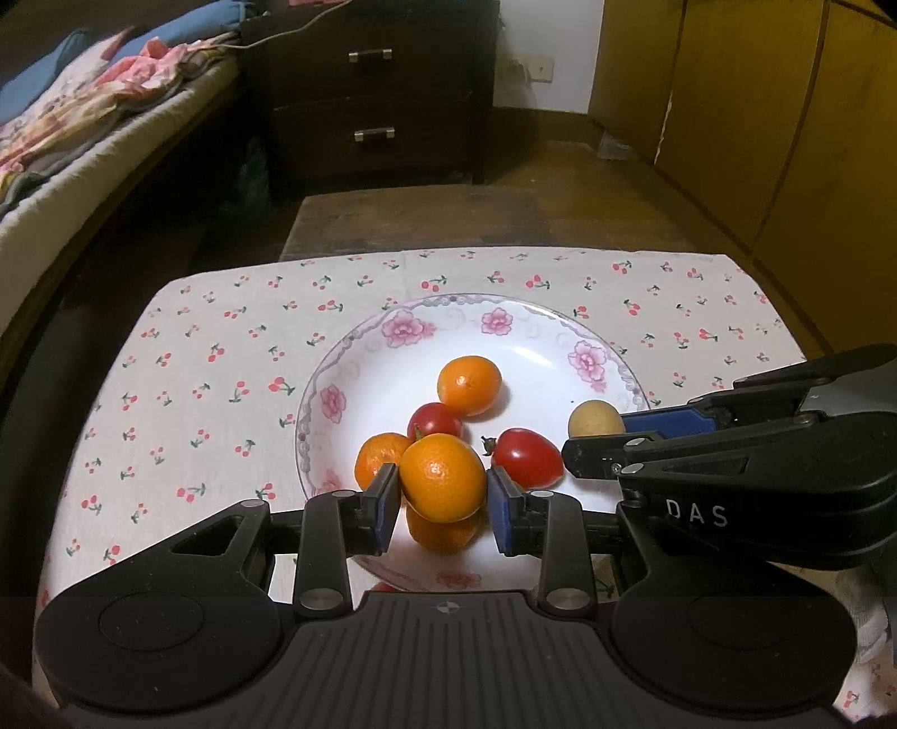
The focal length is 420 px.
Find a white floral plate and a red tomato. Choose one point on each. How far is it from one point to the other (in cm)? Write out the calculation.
White floral plate: pixel (381, 373), depth ≈ 24.8 cm
Red tomato: pixel (531, 459), depth ≈ 19.6 cm
Offset across the image ≈ 9.0 cm
Depth offset = 24.8 − 19.6 = 5.2 cm
Distance = √(offset across the image² + depth offset²) = √(9.0² + 5.2²) = 10.4 cm
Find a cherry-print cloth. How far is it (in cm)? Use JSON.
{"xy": [191, 424], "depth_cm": 23.4}
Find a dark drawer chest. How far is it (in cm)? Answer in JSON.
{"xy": [381, 87], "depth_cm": 75.8}
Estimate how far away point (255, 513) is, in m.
0.088
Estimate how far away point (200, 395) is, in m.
0.250
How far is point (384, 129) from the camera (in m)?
0.842
